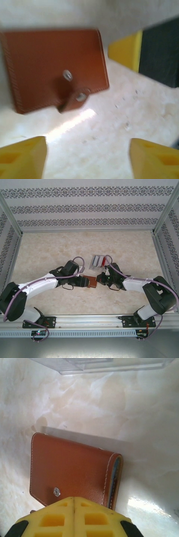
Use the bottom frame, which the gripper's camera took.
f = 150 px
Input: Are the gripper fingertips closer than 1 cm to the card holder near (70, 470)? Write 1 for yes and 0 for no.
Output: 0
